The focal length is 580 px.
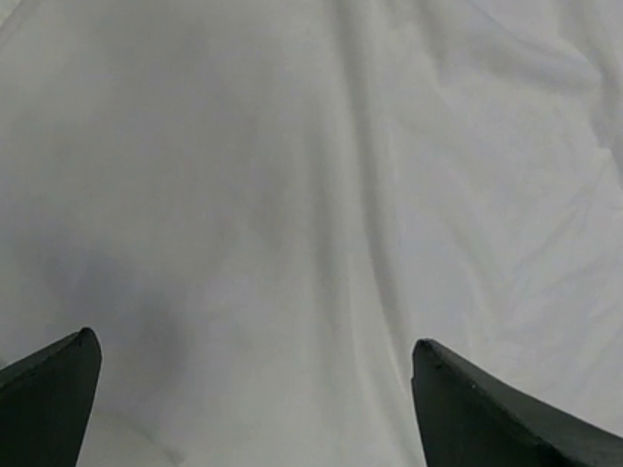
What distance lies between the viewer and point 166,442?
28.9 centimetres

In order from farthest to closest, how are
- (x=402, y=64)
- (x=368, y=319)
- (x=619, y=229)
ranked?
1. (x=619, y=229)
2. (x=368, y=319)
3. (x=402, y=64)

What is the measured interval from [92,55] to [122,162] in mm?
44

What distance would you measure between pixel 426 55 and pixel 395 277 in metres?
0.126

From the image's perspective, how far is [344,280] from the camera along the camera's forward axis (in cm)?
33.0

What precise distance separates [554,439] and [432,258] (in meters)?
0.286

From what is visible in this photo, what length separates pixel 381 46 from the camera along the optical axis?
0.310 meters

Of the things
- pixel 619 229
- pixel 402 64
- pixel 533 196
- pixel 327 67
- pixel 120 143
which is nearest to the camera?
pixel 120 143

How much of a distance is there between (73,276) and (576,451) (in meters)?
0.218

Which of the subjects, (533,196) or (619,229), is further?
(619,229)

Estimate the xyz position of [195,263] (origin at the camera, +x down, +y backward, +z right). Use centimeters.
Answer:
(1.4, -27.6, -5.6)

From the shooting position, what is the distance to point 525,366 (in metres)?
0.451

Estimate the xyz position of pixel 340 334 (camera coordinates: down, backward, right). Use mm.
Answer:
(59, -337, 17)

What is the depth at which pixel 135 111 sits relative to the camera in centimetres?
24.7

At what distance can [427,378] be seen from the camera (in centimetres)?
13.4

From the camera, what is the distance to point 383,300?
35.0cm

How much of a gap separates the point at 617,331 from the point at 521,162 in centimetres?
22.3

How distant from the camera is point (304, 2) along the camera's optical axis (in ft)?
0.916

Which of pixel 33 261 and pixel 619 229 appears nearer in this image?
pixel 33 261

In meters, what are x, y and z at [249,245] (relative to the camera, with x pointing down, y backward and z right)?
(0.006, -0.291, -0.031)

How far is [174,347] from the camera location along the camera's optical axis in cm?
28.0

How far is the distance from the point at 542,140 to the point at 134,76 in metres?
0.275

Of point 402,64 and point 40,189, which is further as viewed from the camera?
point 402,64
